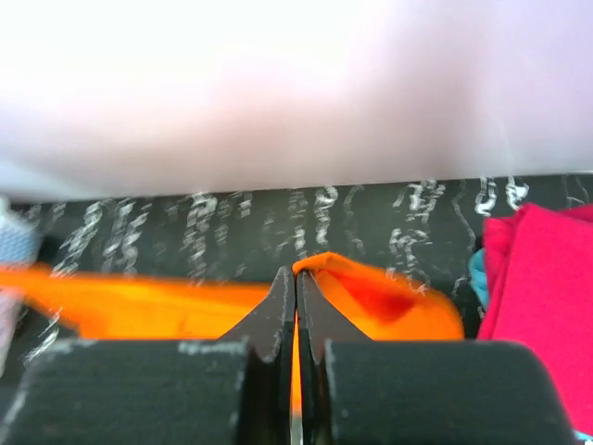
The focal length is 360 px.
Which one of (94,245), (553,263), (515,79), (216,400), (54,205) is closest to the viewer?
(216,400)

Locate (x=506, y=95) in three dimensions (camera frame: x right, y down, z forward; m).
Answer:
(0.187, -0.119, 0.326)

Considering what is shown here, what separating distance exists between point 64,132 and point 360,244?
1.334 ft

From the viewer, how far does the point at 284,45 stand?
0.287 metres

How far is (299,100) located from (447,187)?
25.7cm

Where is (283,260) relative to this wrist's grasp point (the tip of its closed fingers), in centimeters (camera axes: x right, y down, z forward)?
(-2.4, 3.1, 38.6)

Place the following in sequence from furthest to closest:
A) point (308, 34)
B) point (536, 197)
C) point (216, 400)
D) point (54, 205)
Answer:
point (54, 205)
point (536, 197)
point (308, 34)
point (216, 400)

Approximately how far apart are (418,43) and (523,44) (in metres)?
0.077

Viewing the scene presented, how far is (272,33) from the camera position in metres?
0.277

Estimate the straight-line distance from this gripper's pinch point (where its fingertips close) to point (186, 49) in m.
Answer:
0.241

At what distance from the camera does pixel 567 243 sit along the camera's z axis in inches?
14.63

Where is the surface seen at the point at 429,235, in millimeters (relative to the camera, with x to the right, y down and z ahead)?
(173, 11, 484)

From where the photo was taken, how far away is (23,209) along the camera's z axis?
737 mm

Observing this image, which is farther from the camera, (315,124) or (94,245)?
(94,245)

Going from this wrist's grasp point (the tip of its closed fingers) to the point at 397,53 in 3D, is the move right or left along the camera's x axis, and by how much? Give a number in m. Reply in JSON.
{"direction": "right", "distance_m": 0.080}

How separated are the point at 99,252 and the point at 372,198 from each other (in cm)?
48.5

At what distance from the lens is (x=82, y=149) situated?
1.600 feet

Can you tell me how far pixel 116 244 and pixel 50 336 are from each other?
0.631 feet

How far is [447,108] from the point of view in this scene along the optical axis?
0.349m

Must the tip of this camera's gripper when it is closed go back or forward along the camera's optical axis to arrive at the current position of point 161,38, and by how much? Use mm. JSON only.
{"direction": "forward", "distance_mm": 138}

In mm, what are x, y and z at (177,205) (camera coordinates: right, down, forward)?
(-211, -36, 623)

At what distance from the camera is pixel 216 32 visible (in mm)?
278

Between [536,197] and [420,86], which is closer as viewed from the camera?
[420,86]

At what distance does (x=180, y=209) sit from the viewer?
0.618 meters

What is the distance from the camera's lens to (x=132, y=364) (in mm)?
32

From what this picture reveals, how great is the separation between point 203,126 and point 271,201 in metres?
0.187

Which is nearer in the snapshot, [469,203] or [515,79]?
[515,79]
